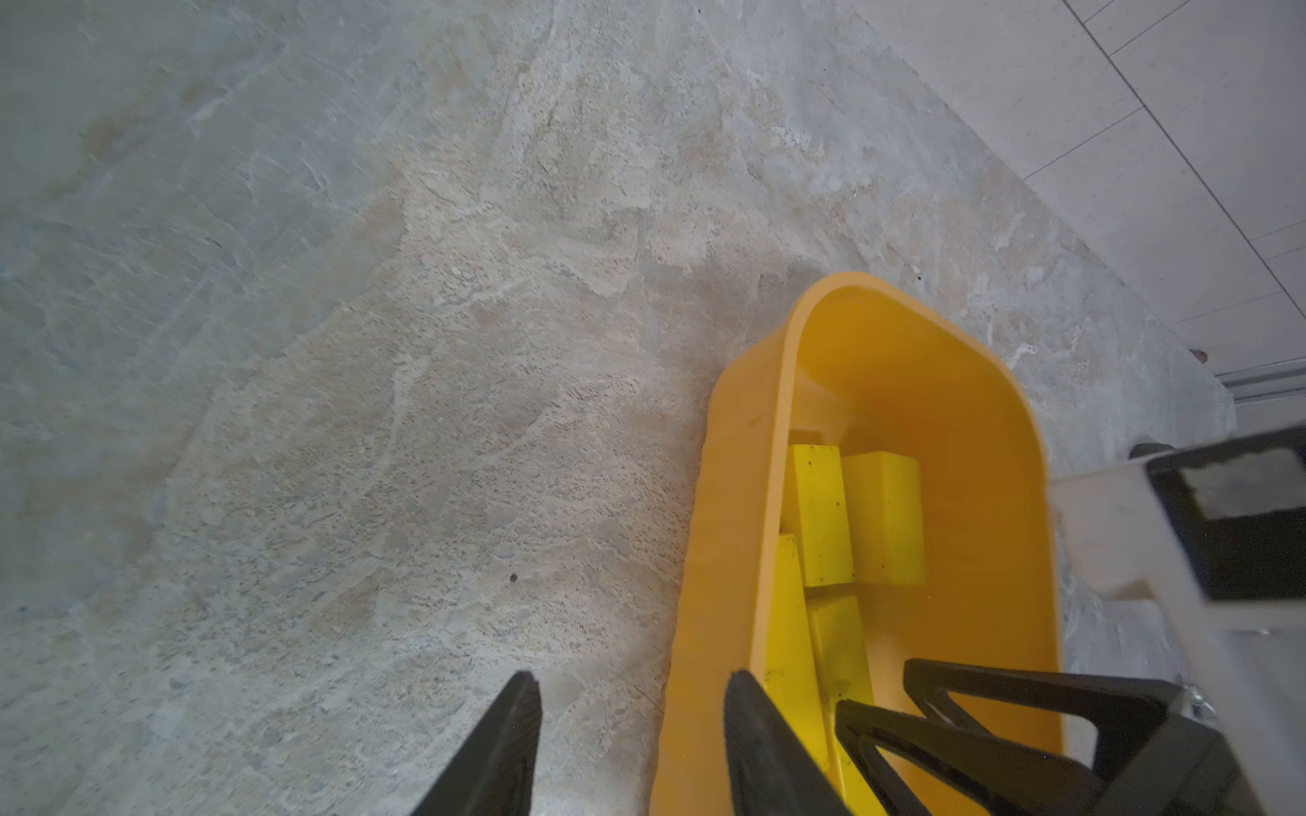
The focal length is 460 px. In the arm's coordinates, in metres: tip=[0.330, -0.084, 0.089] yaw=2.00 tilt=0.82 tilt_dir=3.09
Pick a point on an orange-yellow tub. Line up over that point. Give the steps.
Orange-yellow tub: pixel (868, 375)
Spot straight below the gripper: (538, 627)
Error right in the image: about 0.155 m
Error up in the image: about 0.104 m
Image right, in the arm's axes = (cos(yaw), sin(yaw)) = (cos(2.00), sin(2.00)) = (-0.416, 0.909)
Image up, in the arm's axes = (-sin(yaw), cos(yaw)) = (-0.909, -0.416)
Move = error right * image right + error up * image up = 0.155 * (-0.416, 0.909) + 0.104 * (-0.909, -0.416) = (-0.159, 0.098) m
Target = tip + move = (0.330, -0.084) + (-0.159, 0.098) = (0.171, 0.014) m
Distance to move = sqrt((-0.159)^2 + 0.098^2) = 0.187 m
Lined up before the move (within 0.02 m)? 0.187 >= 0.02, so no
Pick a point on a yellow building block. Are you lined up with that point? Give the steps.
Yellow building block: pixel (832, 613)
Spot straight below the gripper: (538, 627)
Error right in the image: about 0.123 m
Error up in the image: about 0.000 m
Image right, in the arm's axes = (cos(yaw), sin(yaw)) = (cos(2.00), sin(2.00)) = (-0.416, 0.909)
Image up, in the arm's axes = (-sin(yaw), cos(yaw)) = (-0.909, -0.416)
Move = error right * image right + error up * image up = 0.123 * (-0.416, 0.909) + 0.000 * (-0.909, -0.416) = (-0.051, 0.112) m
Target = tip + move = (0.330, -0.084) + (-0.051, 0.112) = (0.279, 0.028) m
Distance to move = sqrt((-0.051)^2 + 0.112^2) = 0.123 m
Lined up (within 0.02 m)? 0.123 >= 0.02, so no
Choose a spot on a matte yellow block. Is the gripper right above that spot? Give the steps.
Matte yellow block: pixel (791, 670)
Spot straight below the gripper: (538, 627)
Error right in the image: about 0.094 m
Error up in the image: about -0.018 m
Image right, in the arm's axes = (cos(yaw), sin(yaw)) = (cos(2.00), sin(2.00)) = (-0.416, 0.909)
Image up, in the arm's axes = (-sin(yaw), cos(yaw)) = (-0.909, -0.416)
Move = error right * image right + error up * image up = 0.094 * (-0.416, 0.909) + (-0.018) * (-0.909, -0.416) = (-0.023, 0.093) m
Target = tip + move = (0.330, -0.084) + (-0.023, 0.093) = (0.307, 0.009) m
Distance to move = sqrt((-0.023)^2 + 0.093^2) = 0.096 m
Lined up (within 0.02 m)? 0.096 >= 0.02, so no
